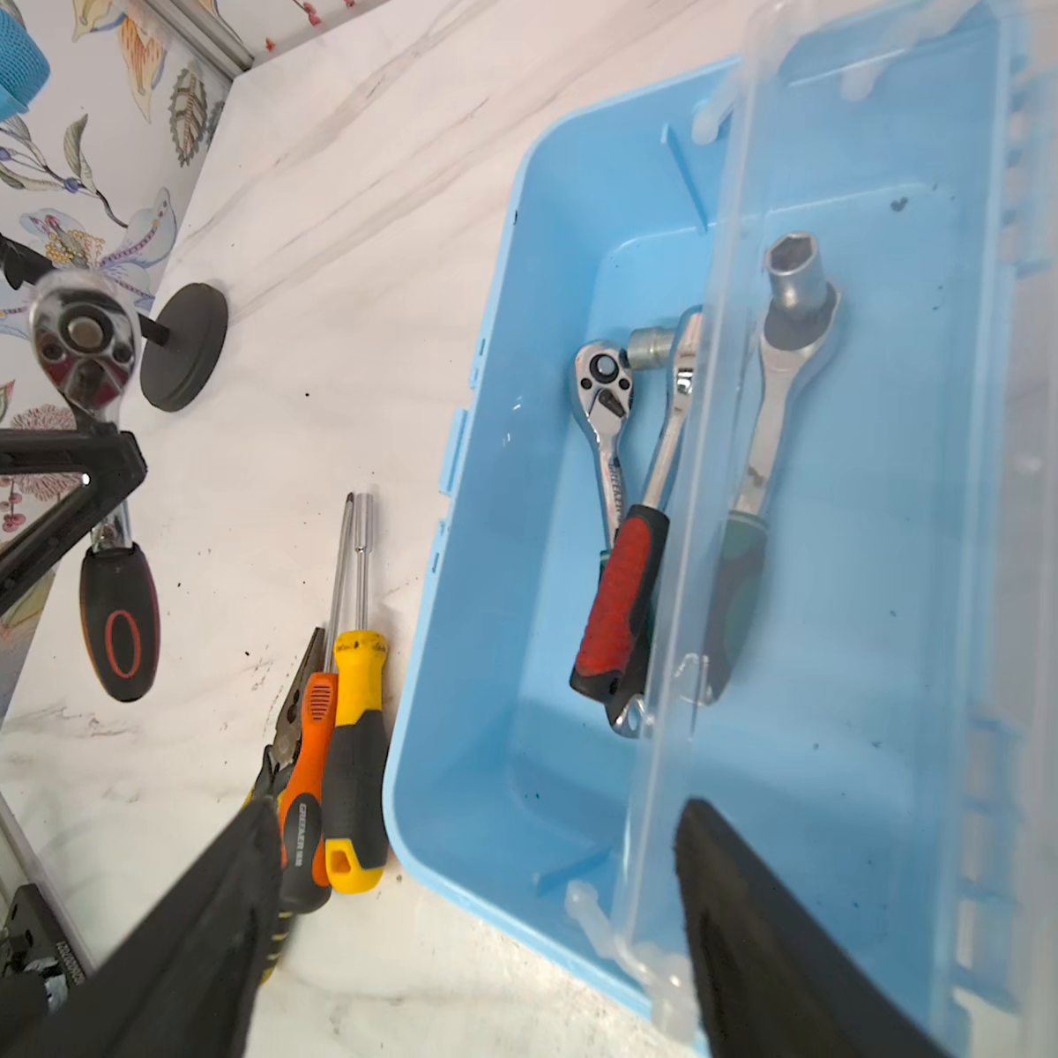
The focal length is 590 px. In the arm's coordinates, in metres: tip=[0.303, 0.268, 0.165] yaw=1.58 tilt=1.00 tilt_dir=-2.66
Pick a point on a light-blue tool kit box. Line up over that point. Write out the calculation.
Light-blue tool kit box: at (991, 655)
Where the gripper would land: (711, 787)
Error right in the picture: about 0.079 m
Error up in the picture: about 0.028 m
Picture right, in the arm's axes = (cos(yaw), sin(yaw)) = (cos(1.58), sin(1.58)) = (-0.009, 1.000)
Picture up, in the arm's axes = (-sin(yaw), cos(yaw)) = (-1.000, -0.009)
Move = error right * picture right + error up * picture up = 0.079 * (-0.009, 1.000) + 0.028 * (-1.000, -0.009) = (-0.029, 0.079) m
New position = tip + move = (0.303, 0.268) + (-0.029, 0.079) = (0.274, 0.347) m
Distance to move = sqrt((-0.029)^2 + 0.079^2) = 0.084 m
Lined up before the move (within 0.02 m)? 0.084 >= 0.02, so no
